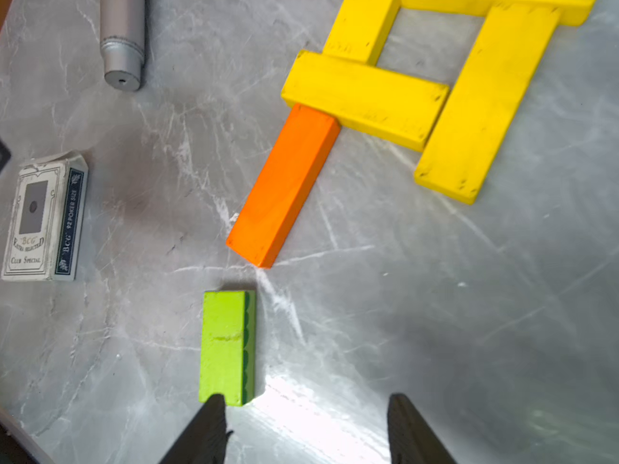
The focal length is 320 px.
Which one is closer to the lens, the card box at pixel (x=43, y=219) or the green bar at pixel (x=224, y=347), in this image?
the green bar
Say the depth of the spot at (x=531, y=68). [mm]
148 mm
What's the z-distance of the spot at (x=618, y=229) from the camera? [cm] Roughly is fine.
14 cm
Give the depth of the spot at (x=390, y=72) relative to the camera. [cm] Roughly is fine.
17 cm
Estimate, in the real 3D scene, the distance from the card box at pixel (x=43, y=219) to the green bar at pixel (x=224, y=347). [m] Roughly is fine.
0.19 m
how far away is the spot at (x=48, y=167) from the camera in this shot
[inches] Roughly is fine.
10 in
